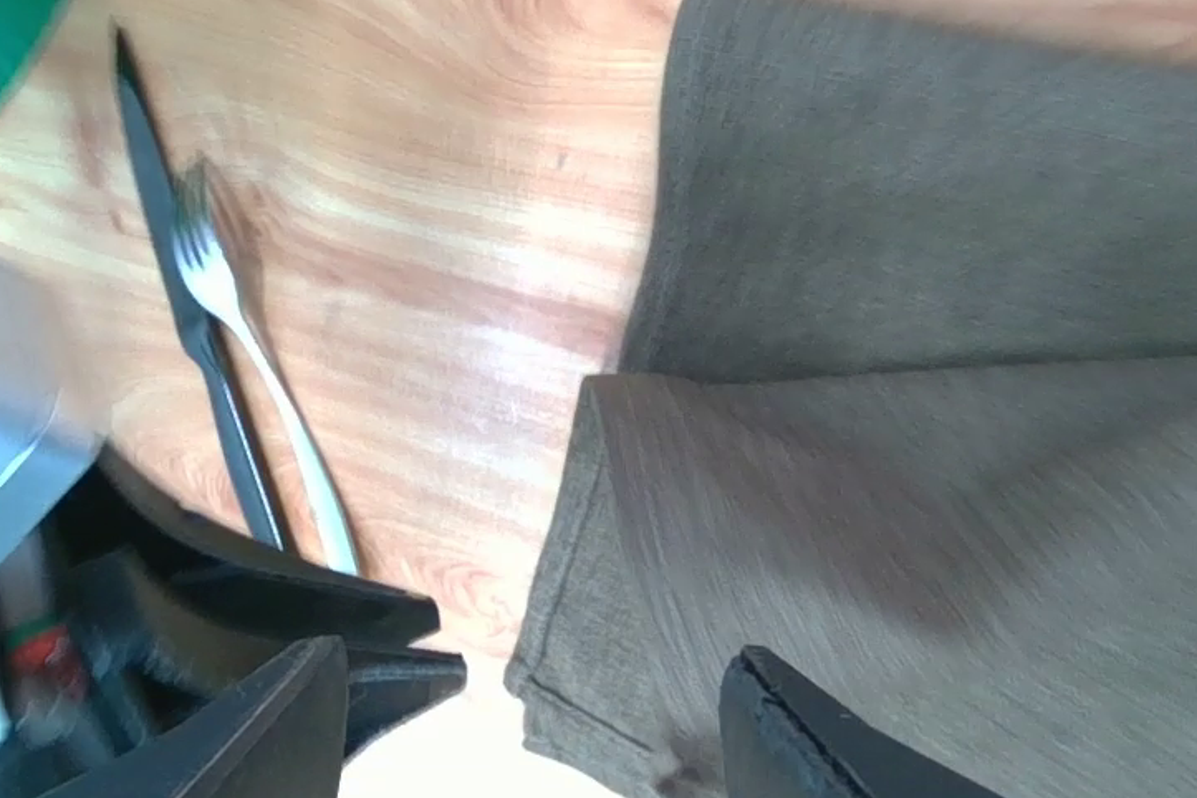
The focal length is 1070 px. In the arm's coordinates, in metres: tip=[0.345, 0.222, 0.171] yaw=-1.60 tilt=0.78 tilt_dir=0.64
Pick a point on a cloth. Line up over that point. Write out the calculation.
Cloth: at (1093, 421)
Where the gripper would land: (856, 448)
Offset right in the image ≈ 0.055 m
Offset up in the image ≈ 0.013 m
Image right, in the arm's axes = (cos(yaw), sin(yaw)) = (cos(-1.60), sin(-1.60)) = (-0.029, -1.000)
Image up, in the arm's axes = (-sin(yaw), cos(yaw)) = (1.000, -0.029)
Move = offset right × image right + offset up × image up = 0.055 × (-0.029, -1.000) + 0.013 × (1.000, -0.029) = (0.011, -0.055) m
New position = tip + move = (0.345, 0.222) + (0.011, -0.055) = (0.356, 0.167) m
Distance to move = √(0.011² + (-0.055)²) = 0.056 m
Lined up to begin with (within 0.02 m)? 0.056 ≥ 0.02, so no
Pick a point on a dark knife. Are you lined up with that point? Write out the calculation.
Dark knife: at (151, 169)
Where the gripper would land: (856, 448)
Offset right in the image ≈ -0.261 m
Offset up in the image ≈ 0.076 m
Image right, in the arm's axes = (cos(yaw), sin(yaw)) = (cos(-1.60), sin(-1.60)) = (-0.029, -1.000)
Image up, in the arm's axes = (-sin(yaw), cos(yaw)) = (1.000, -0.029)
Move = offset right × image right + offset up × image up = -0.261 × (-0.029, -1.000) + 0.076 × (1.000, -0.029) = (0.084, 0.259) m
New position = tip + move = (0.345, 0.222) + (0.084, 0.259) = (0.429, 0.481) m
Distance to move = √(0.084² + 0.259²) = 0.272 m
Lined up (within 0.02 m)? 0.272 ≥ 0.02, so no
